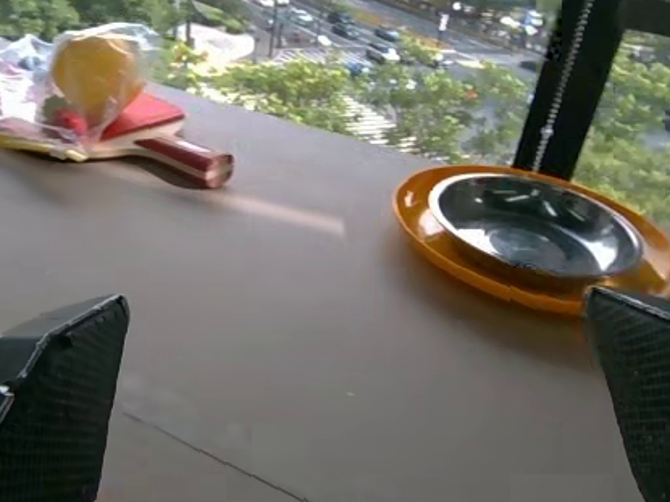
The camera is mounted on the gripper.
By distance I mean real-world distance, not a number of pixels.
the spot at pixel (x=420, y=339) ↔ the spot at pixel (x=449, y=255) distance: 3.7 inches
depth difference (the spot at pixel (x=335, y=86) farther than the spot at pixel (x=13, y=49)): 20.3 inches
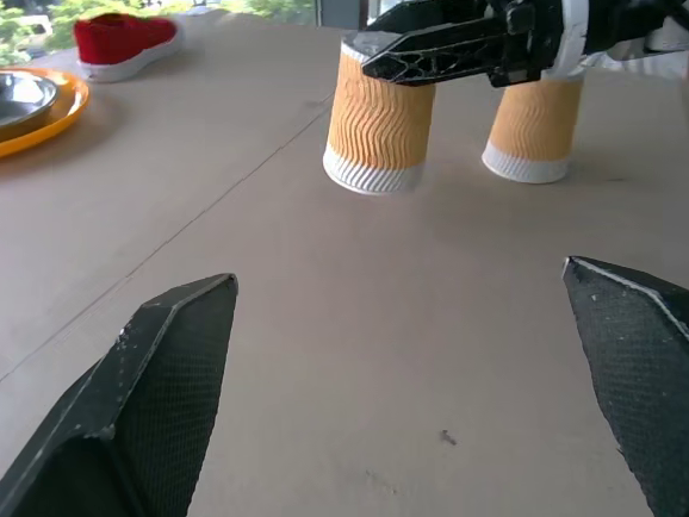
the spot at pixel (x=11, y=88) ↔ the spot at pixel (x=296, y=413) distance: 18.7 inches
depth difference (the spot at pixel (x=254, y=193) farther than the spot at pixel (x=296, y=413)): 6.2 inches
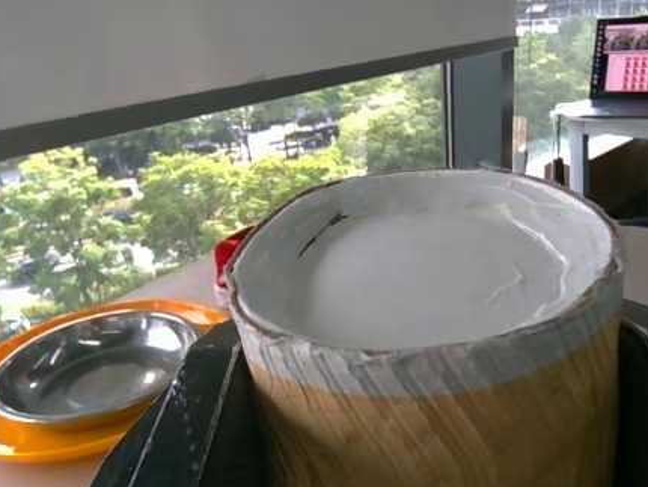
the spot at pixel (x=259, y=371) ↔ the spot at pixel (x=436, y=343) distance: 0.9 inches
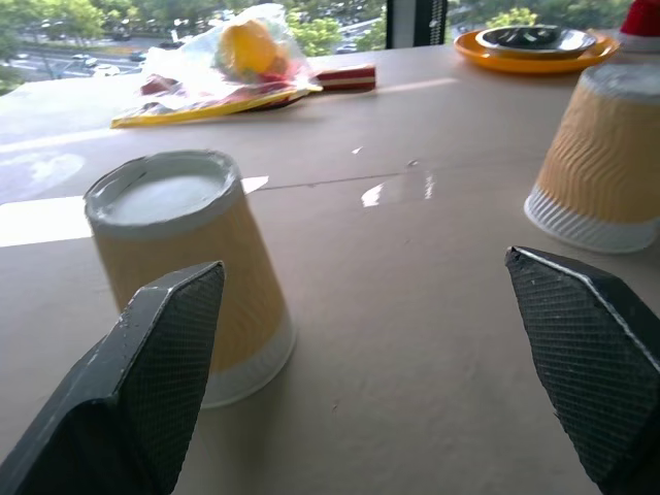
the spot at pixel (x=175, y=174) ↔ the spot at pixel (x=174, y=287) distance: 4.0 inches
